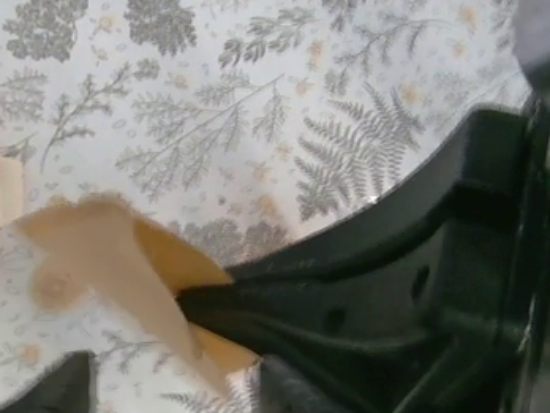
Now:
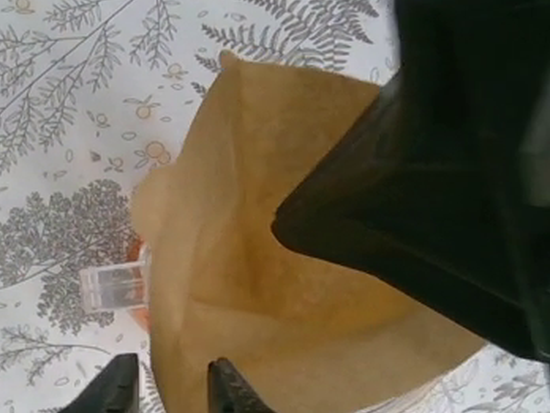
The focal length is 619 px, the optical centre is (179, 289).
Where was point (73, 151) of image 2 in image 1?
[206, 193]
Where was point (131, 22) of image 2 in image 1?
[256, 107]
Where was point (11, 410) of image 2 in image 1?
[138, 391]
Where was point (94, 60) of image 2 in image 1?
[227, 129]
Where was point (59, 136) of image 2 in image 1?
[196, 181]
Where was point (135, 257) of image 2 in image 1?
hidden
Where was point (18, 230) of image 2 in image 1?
hidden
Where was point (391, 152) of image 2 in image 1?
moved
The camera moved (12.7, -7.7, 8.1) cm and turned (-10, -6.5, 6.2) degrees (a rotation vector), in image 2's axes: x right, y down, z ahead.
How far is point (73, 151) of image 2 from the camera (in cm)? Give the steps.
Same point in image 1: (206, 193)
Lens distortion: small
With the camera's turn undone = (206, 193) rotated by (10, 6.5, -6.2) degrees = (263, 70)
Parallax in x = 263 - 73 = 190 px
Pixels from centre = 263 - 179 = 84 px
Depth = (focal length * move right - pixels from centre * move ahead) / parallax = (619 * 12.7 - 84 * 8.1) / 190 = (7861.3 - 680.4) / 190 = 7180.9 / 190 = 37.8 cm
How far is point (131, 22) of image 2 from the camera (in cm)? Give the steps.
Same point in image 1: (256, 107)
Lens distortion: small
With the camera's turn undone = (256, 107) rotated by (10, 6.5, -6.2) degrees = (309, -35)
Parallax in x = 309 - 131 = 178 px
Pixels from centre = 309 - 179 = 130 px
Depth = (focal length * move right - pixels from centre * move ahead) / parallax = (619 * 12.7 - 130 * 8.1) / 178 = (7861.3 - 1053) / 178 = 6808.3 / 178 = 38.2 cm
